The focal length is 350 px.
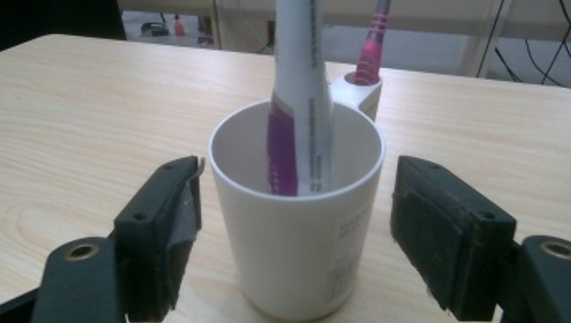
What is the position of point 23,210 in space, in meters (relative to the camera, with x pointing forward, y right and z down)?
(0.259, -0.202, 0.038)

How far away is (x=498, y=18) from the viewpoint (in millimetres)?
1358

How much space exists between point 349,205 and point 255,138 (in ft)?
0.224

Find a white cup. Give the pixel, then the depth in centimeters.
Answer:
(296, 223), 13.5 centimeters

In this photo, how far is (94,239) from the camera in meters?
0.065

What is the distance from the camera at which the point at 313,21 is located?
0.351 ft

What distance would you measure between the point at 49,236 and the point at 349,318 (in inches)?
8.23

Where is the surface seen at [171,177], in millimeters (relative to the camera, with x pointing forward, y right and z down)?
(85, -28, 4)

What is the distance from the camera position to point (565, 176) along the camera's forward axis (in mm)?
282

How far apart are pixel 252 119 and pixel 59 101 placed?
13.13 inches

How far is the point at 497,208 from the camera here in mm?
73

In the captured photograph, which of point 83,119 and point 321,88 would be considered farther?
point 83,119

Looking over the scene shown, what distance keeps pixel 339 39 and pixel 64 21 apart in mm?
1578

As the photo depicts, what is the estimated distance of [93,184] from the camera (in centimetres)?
28.2

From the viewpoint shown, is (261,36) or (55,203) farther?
(261,36)

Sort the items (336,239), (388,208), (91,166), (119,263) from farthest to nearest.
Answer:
1. (91,166)
2. (388,208)
3. (336,239)
4. (119,263)

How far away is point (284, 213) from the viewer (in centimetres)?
13.2

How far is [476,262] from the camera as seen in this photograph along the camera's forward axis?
0.233 ft
